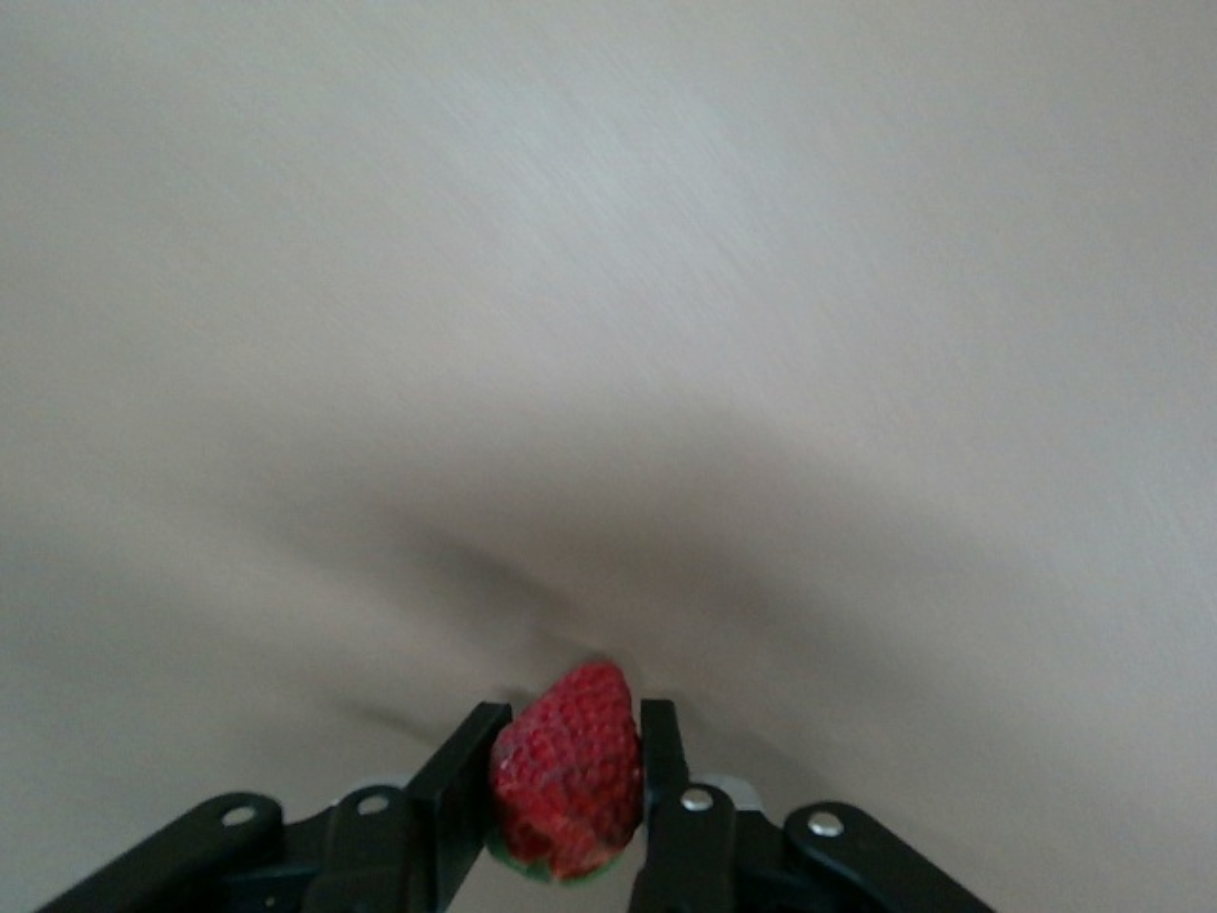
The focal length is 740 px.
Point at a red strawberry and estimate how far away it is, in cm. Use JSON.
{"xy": [567, 759], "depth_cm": 13.3}
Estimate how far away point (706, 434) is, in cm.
15.6
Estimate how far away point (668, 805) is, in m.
0.12
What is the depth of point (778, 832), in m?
0.12
